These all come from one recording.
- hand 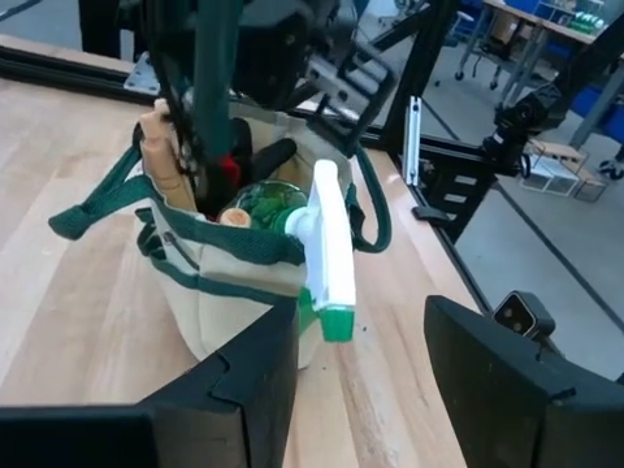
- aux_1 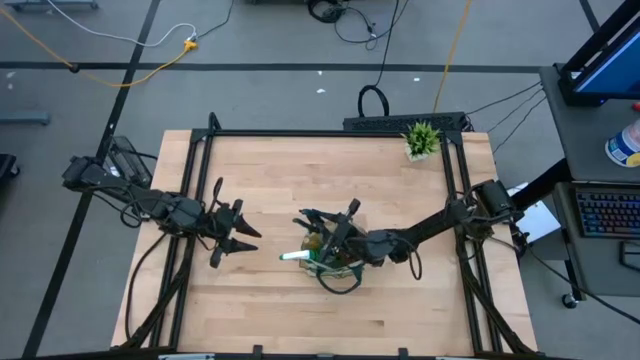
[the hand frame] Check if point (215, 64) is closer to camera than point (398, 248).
yes
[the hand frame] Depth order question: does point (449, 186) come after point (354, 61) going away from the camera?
yes
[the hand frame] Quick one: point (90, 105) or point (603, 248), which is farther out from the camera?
point (603, 248)
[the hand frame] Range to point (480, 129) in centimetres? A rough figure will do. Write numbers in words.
three hundred ninety-three centimetres
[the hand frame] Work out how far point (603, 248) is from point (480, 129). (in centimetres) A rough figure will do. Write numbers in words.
one hundred sixty-four centimetres
